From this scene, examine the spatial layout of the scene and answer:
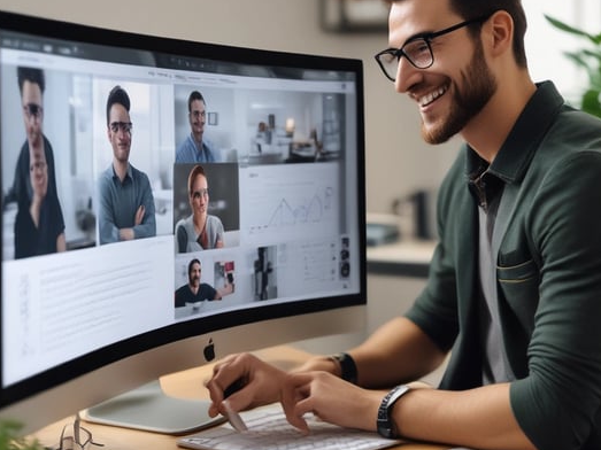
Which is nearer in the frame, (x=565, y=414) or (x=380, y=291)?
(x=565, y=414)

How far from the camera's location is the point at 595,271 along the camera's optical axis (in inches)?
47.9

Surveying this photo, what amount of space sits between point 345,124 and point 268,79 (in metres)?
0.17

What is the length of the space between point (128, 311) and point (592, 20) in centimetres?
222

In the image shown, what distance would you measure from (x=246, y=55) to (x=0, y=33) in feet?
1.50

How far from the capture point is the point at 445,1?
56.4 inches

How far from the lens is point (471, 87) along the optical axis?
4.71 feet

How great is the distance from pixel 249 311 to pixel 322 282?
15cm

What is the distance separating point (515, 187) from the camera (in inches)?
55.1

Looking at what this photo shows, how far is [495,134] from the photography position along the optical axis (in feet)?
4.86

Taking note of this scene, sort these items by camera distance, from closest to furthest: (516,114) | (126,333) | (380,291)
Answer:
(126,333), (516,114), (380,291)

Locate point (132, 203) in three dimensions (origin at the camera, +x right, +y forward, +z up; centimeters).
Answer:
(-20, 120, 3)

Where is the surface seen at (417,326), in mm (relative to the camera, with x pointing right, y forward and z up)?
(198, 1677, -172)

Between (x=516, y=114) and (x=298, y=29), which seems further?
(x=298, y=29)

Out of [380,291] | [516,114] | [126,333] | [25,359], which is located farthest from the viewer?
[380,291]

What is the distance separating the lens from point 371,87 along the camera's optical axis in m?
3.19

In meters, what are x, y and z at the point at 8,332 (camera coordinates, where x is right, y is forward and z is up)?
(-0.29, 0.98, -0.11)

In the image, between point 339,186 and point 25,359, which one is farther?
point 339,186

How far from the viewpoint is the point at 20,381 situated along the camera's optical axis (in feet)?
3.30

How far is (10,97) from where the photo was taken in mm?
985

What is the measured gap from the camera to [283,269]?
145cm

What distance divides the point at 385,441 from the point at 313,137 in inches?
18.5

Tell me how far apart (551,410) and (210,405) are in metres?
0.45
